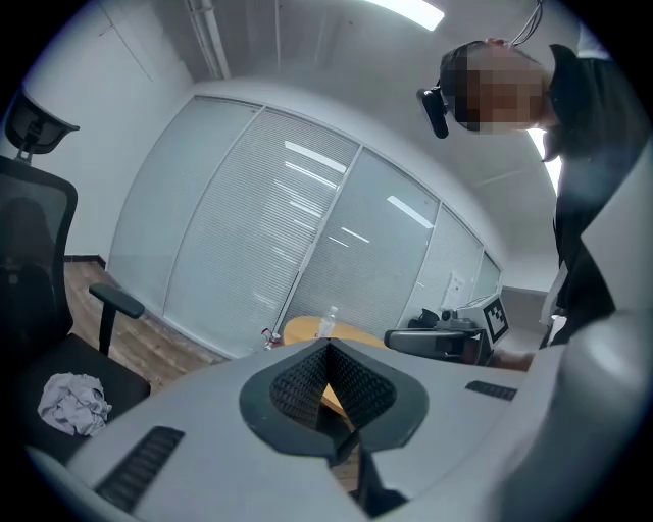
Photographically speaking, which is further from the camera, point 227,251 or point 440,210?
point 440,210

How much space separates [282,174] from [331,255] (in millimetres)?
841

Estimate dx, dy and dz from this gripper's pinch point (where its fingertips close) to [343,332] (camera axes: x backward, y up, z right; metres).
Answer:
(-0.949, -0.458, 0.116)

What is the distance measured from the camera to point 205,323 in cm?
112.5

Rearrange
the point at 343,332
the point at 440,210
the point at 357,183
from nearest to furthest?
the point at 343,332
the point at 357,183
the point at 440,210

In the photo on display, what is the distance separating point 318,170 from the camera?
4.206 feet

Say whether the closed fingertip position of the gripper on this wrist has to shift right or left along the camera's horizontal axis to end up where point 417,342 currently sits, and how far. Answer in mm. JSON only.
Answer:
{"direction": "right", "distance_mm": 106}

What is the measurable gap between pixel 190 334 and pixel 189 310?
0.239 metres

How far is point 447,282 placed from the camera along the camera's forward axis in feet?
4.931

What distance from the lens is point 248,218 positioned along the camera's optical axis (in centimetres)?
118.9

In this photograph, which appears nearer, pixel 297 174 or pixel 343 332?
pixel 343 332

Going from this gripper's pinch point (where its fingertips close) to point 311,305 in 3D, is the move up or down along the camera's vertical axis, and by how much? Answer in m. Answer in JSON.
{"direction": "down", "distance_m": 0.310}

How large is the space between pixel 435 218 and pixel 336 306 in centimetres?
143.0

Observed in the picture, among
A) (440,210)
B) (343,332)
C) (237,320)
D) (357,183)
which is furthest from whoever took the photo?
(440,210)

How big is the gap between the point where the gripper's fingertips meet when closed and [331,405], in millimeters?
469

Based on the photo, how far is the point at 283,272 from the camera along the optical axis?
4.094 ft

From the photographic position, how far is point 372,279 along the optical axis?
1.352 m

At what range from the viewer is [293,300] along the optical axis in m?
1.255

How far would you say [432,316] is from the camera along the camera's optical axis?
4.321 feet

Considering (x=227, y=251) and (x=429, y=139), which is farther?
(x=429, y=139)

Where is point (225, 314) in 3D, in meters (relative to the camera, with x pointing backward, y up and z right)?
(-1.163, -0.451, -0.870)

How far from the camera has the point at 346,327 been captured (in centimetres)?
121.4

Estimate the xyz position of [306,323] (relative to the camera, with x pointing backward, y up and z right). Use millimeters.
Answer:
(-951, -395, -127)

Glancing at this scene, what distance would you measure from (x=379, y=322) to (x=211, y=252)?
1.635m

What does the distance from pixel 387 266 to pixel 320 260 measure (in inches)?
24.35

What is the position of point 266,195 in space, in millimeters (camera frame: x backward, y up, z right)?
(-1212, 581, -510)

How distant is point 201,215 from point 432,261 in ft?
7.508
